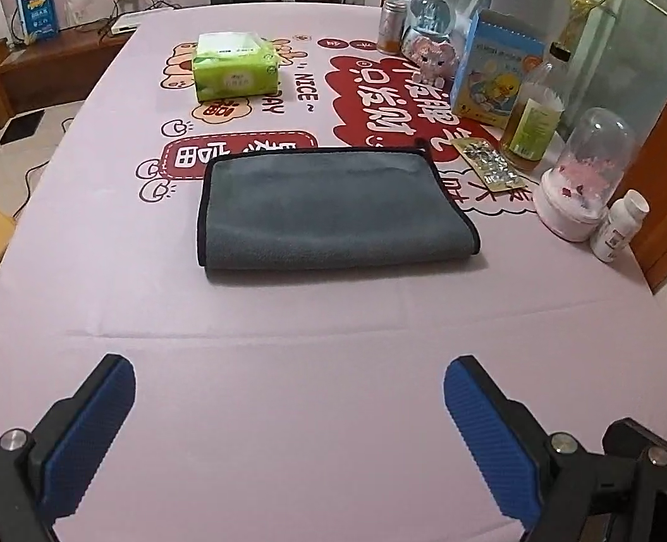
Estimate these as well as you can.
The camera's distance to the blue box at pixel (497, 69) comes out to 521mm.
The camera sees the blister pack at pixel (489, 161) at a depth of 533mm.
Between the green tissue pack at pixel (233, 66) and the black hem at pixel (202, 221), the one that lies farther from the camera is the green tissue pack.
Compared with point (15, 337), point (490, 76) is farther from the lens by 227mm.
Between point (574, 406) and the white pill bottle at pixel (620, 228), the one lying at greater depth is the white pill bottle at pixel (620, 228).
Point (89, 327) appears at a camera distance of 330mm.
The vector from the green tissue pack at pixel (233, 66) to the black hem at pixel (202, 221) has a length of 297mm.
